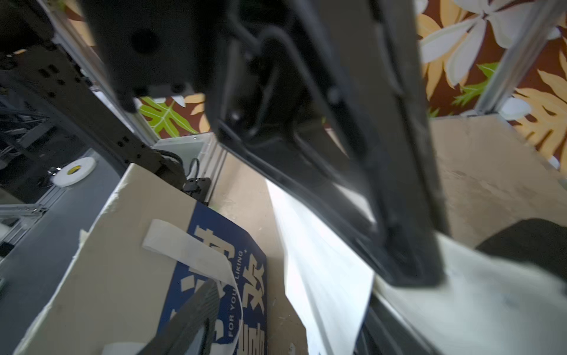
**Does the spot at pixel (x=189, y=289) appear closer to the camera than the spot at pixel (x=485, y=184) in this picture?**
Yes

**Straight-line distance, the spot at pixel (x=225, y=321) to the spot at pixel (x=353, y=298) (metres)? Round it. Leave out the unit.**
0.20

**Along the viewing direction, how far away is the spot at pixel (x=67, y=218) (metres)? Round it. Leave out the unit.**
0.55

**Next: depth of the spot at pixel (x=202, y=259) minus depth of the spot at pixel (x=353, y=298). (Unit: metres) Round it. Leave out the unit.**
0.14

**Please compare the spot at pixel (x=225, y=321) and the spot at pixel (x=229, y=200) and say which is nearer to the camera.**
spot at pixel (x=225, y=321)

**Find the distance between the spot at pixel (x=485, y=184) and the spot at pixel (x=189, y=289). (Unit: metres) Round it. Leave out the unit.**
0.53

